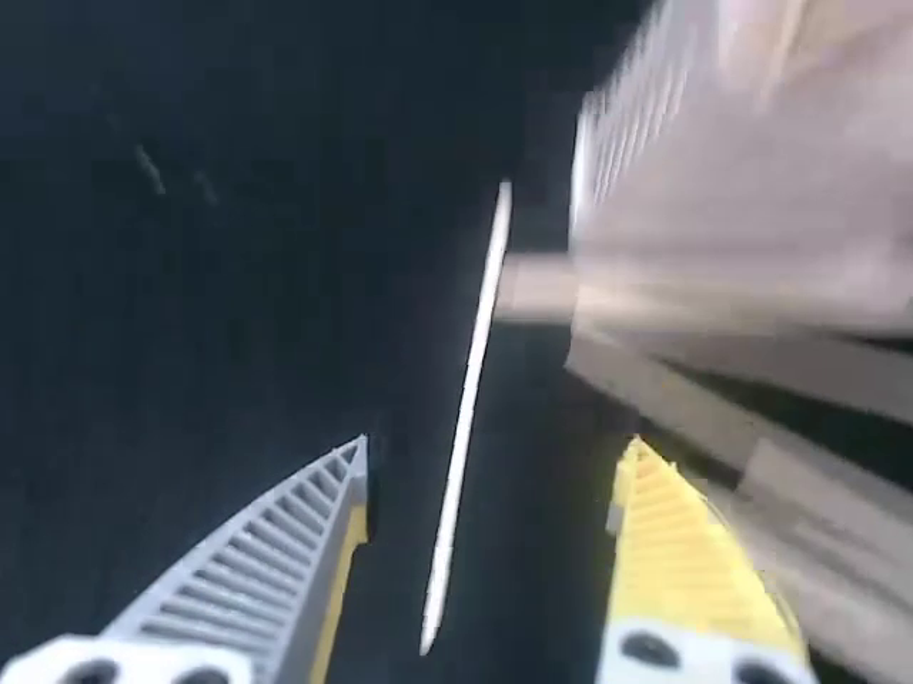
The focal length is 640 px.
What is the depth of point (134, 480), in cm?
30.1
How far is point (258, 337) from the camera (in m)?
0.322
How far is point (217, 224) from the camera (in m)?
0.339
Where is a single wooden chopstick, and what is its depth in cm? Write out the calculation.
Position in the image: (465, 413)
Endpoints: (425, 655), (508, 180)
Apparent span = √((508 - 425)² + (655 - 180)²) = 482 px
Real span ≈ 23.1 cm
Depth = focal length · real span / apparent span = 640 · 23.1 / 482 = 30.7 cm
